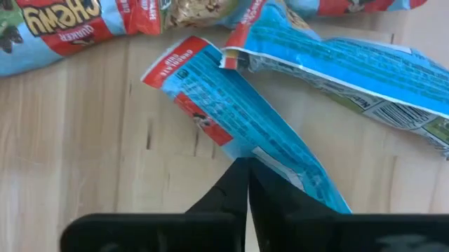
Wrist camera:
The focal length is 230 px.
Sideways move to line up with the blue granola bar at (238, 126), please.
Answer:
0.2 in to the left, more or less.
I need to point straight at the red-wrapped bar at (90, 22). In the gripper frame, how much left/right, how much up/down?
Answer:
The gripper should go 2.9 in to the left and 2.6 in up.
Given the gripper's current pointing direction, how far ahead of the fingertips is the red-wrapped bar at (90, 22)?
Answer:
Estimated 0.8 in.
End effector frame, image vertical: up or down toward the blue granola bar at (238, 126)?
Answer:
Up from the camera's view.
